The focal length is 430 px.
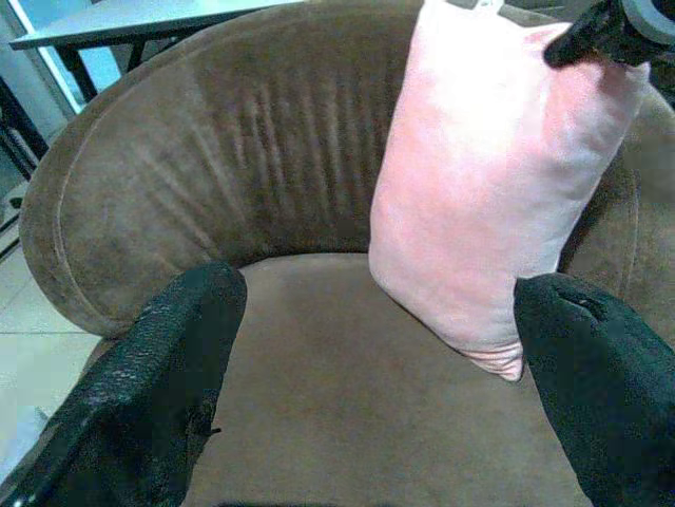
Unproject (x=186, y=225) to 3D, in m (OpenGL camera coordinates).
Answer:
(-0.240, 0.045, -0.662)

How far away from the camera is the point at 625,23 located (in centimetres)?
29.2

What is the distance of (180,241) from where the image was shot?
663 mm

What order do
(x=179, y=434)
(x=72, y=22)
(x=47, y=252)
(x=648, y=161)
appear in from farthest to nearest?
(x=72, y=22), (x=47, y=252), (x=648, y=161), (x=179, y=434)

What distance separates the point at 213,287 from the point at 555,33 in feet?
1.377

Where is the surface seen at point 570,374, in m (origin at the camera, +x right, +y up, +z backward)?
(0.042, -0.022, -0.079)

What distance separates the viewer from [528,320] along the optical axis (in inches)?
3.76

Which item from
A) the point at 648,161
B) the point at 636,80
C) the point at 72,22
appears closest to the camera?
the point at 636,80

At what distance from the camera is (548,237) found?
428 mm

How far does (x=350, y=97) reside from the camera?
2.027 ft

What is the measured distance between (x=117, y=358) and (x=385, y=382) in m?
0.489

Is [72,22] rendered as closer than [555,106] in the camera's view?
No

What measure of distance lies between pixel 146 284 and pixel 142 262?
0.034 metres

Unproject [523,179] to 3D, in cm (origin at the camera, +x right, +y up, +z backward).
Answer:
(17.0, 7.1, -39.8)

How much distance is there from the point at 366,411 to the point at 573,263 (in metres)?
0.286

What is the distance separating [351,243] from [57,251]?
424 millimetres

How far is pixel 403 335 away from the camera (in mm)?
578

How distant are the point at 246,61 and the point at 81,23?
0.482 m

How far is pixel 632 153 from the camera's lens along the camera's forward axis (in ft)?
1.412

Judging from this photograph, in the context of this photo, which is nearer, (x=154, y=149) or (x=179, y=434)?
(x=179, y=434)

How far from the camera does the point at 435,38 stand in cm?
46.7

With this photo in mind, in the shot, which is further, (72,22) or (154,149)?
(72,22)

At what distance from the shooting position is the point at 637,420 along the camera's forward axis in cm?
6.3
